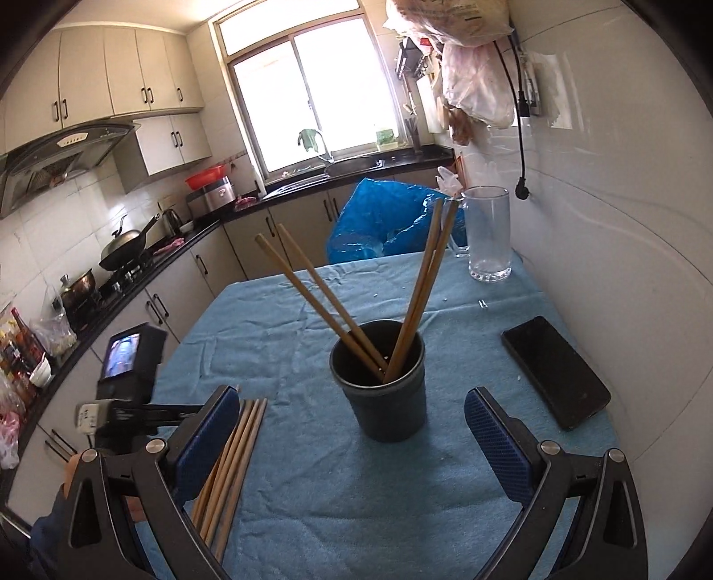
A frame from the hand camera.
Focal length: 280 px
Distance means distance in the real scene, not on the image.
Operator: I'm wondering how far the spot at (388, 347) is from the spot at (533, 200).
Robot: roughly 0.560 m
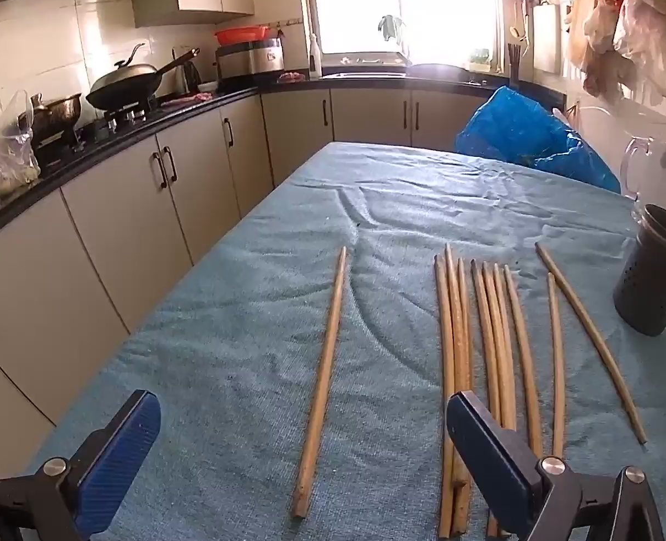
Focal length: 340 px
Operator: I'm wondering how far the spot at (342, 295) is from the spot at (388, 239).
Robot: roughly 0.101 m
